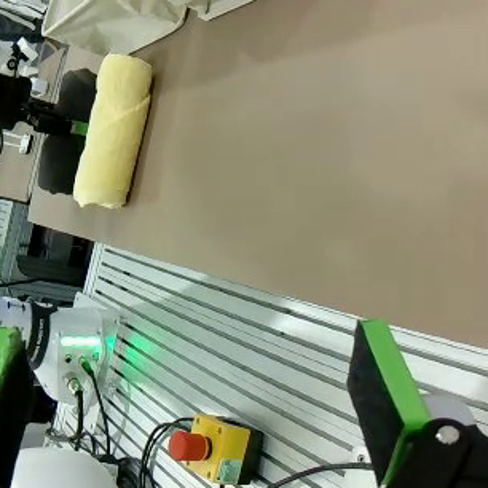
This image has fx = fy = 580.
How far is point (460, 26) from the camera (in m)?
0.392
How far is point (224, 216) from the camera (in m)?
0.599
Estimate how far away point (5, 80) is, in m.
0.849
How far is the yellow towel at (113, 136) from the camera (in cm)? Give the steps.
Real size ~ 21.5 cm
Endpoints: (98, 205), (131, 56)
Apparent size = sqrt((131 - 98)**2 + (205 - 56)**2) = 153 px
Depth = focal length * real size / apparent size = 580 * 21.5 / 153 = 81.5 cm
